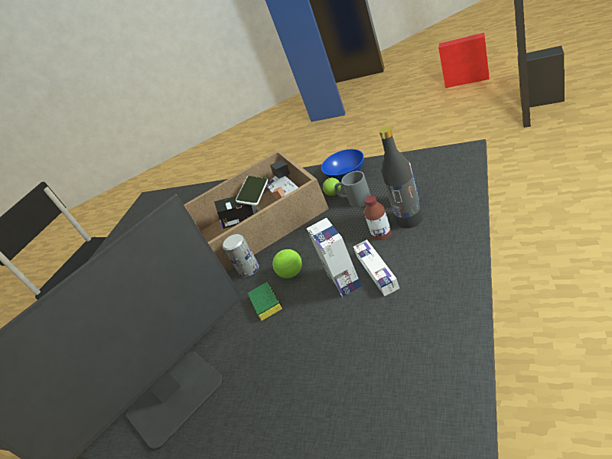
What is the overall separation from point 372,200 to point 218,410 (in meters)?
0.649

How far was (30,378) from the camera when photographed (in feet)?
2.978

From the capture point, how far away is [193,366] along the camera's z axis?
120.5 cm

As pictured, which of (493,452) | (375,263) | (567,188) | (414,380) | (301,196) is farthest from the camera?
(567,188)

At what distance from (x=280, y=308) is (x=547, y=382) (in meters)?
1.032

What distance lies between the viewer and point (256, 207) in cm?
168.1

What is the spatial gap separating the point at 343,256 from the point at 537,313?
3.620 ft

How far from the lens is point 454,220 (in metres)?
1.294

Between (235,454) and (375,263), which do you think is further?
(375,263)

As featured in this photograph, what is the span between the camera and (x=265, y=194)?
1.728 metres

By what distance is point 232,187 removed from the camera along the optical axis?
1669 millimetres

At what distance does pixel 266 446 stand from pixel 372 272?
0.475 metres

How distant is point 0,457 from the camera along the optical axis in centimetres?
224.8

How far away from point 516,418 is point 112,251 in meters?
1.396

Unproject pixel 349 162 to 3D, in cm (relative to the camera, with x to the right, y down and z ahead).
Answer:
(15.6, -23.7, 167.8)

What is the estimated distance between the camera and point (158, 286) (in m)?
1.044

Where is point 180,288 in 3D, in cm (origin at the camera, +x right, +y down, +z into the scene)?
(-28.7, 13.6, 108.5)

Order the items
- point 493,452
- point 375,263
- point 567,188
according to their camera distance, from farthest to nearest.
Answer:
point 567,188, point 375,263, point 493,452

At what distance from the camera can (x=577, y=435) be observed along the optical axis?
1486 mm

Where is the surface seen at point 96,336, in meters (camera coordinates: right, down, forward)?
(-0.432, 0.222, 0.977)

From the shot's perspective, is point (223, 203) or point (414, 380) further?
point (223, 203)

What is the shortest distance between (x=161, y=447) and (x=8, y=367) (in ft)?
1.232

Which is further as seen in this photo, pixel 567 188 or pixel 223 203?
pixel 567 188
